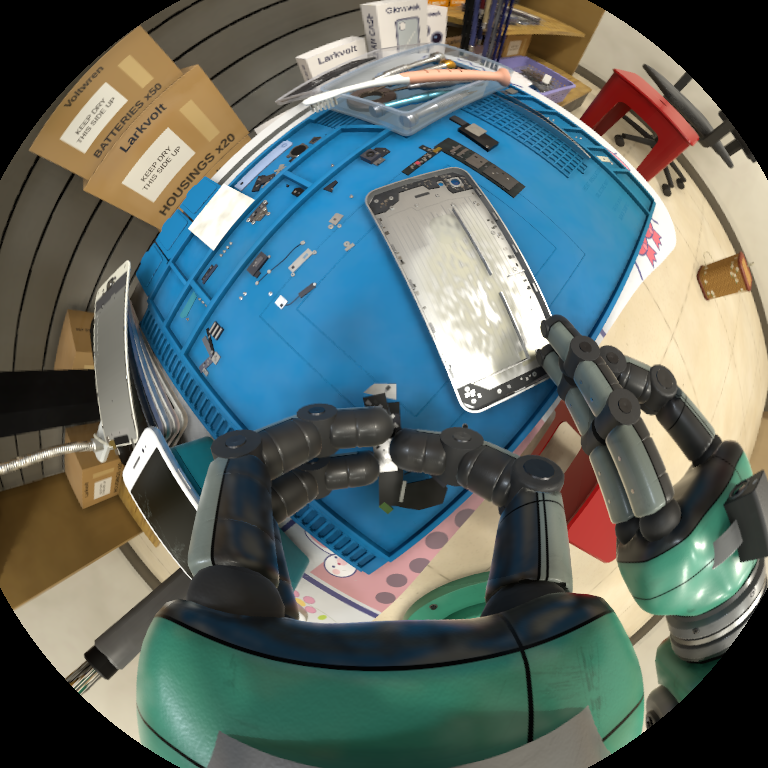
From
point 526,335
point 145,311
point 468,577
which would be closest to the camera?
point 526,335

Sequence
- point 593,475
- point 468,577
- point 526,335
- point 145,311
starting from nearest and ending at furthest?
point 526,335 → point 145,311 → point 593,475 → point 468,577

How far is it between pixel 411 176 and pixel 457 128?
7.8cm

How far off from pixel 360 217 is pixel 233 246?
0.325 ft

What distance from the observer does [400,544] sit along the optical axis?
0.156 metres

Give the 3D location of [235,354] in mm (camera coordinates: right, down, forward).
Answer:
(-102, -20, 160)

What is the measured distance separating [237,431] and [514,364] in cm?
14.3

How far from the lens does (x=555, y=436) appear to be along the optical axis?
0.573 meters

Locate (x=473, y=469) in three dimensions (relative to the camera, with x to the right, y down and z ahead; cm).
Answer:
(3.2, 3.1, 8.7)

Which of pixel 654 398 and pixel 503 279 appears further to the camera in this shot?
pixel 503 279

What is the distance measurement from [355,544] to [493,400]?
133mm

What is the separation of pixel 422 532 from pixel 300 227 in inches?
8.63

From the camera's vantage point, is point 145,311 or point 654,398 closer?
point 654,398

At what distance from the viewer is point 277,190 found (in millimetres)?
152

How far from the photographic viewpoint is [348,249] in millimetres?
149

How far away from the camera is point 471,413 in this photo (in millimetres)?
148

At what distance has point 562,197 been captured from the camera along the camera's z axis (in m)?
0.134

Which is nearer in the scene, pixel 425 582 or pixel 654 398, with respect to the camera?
pixel 654 398

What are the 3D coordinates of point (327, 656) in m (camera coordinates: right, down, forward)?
(-0.007, 0.032, 0.018)

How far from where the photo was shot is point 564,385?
117 mm

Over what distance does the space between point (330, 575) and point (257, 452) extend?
16.2 cm

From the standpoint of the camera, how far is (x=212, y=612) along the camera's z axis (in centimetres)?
2.2

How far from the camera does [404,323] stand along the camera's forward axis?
0.490 ft
